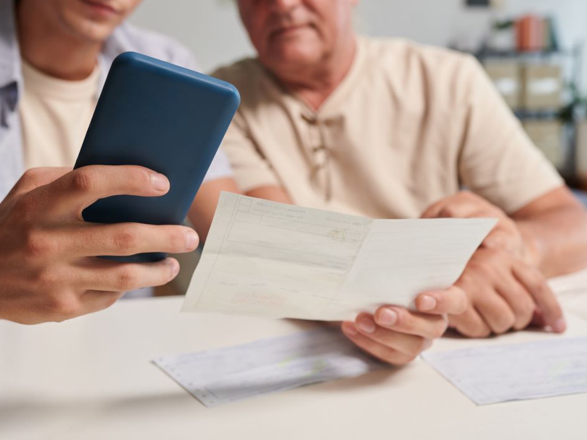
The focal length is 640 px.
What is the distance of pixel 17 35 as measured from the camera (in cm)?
117

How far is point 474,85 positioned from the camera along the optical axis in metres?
1.35

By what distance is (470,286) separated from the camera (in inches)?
32.0

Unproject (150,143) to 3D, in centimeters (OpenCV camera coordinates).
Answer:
(-11, -6, 49)

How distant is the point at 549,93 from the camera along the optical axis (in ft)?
13.6

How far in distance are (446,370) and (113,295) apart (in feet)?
1.22

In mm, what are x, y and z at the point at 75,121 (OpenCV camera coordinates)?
(-405, -184, 1189)

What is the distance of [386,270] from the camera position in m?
0.63

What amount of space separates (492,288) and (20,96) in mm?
831

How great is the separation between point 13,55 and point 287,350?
0.72m

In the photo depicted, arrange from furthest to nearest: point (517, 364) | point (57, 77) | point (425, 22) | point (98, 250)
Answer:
point (425, 22) → point (57, 77) → point (517, 364) → point (98, 250)

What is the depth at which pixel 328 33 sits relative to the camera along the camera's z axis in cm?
128

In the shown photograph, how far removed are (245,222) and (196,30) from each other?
3353 mm

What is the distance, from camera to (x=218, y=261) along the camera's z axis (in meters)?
0.56

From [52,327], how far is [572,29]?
14.5 feet

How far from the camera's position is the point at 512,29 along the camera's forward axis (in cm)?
417

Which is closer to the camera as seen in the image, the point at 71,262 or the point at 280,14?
the point at 71,262

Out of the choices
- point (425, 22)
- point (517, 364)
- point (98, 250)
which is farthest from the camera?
point (425, 22)

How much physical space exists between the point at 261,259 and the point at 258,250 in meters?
0.01

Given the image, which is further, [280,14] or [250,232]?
[280,14]

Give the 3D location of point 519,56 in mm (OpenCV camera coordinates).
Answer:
(1430, -1037, 4104)

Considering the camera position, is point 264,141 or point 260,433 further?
point 264,141

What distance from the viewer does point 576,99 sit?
4166mm
